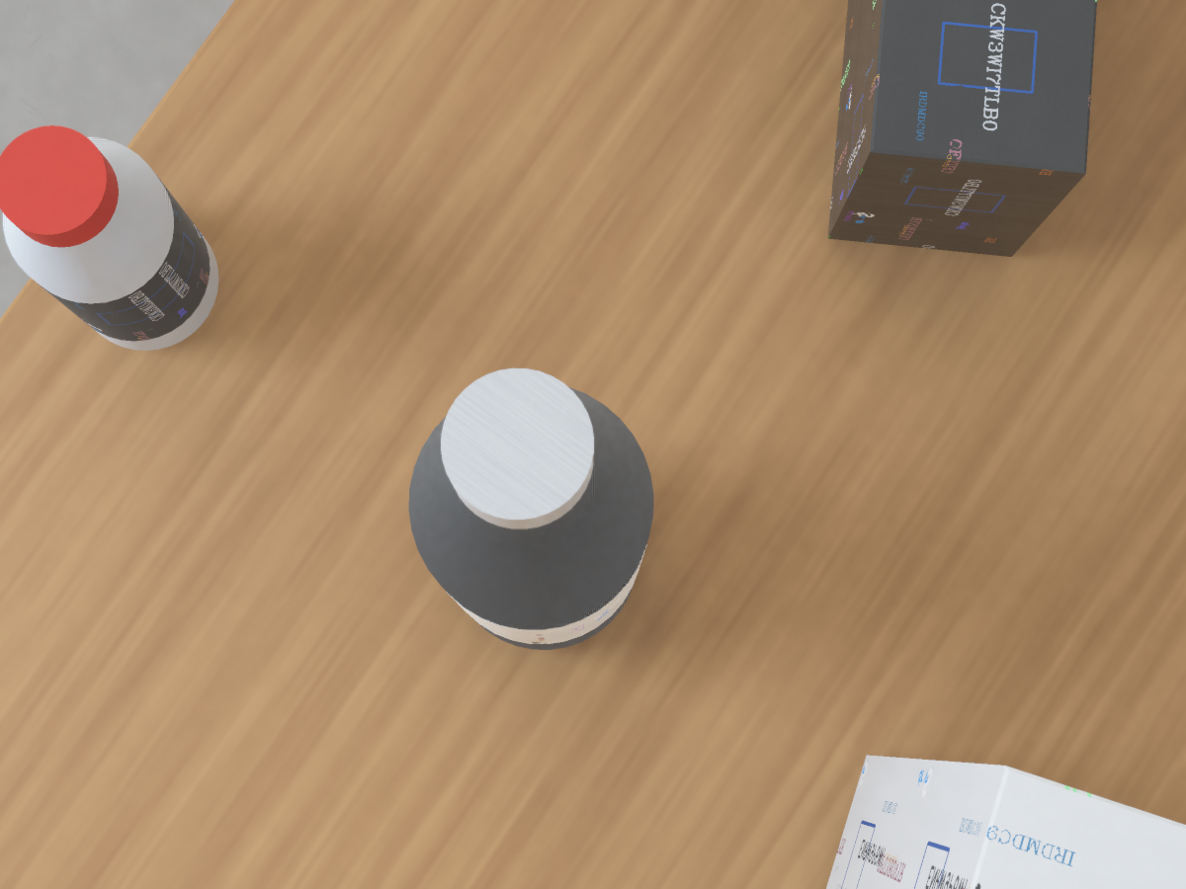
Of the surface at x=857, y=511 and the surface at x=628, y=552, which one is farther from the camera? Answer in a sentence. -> From the camera's viewpoint, the farther of the surface at x=628, y=552 and the surface at x=857, y=511 is the surface at x=857, y=511.
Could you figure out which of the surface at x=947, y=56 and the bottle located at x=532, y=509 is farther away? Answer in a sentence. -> Comparing how far the surface at x=947, y=56 and the bottle located at x=532, y=509 are from the camera, the farther is the surface at x=947, y=56.
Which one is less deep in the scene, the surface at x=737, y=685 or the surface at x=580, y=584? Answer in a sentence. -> Looking at the surface at x=737, y=685 and the surface at x=580, y=584, what sits nearer the lens is the surface at x=580, y=584.
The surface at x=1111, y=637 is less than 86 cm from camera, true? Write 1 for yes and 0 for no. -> 1
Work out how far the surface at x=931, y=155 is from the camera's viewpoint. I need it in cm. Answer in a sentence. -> The camera sees the surface at x=931, y=155 at a depth of 51.8 cm.
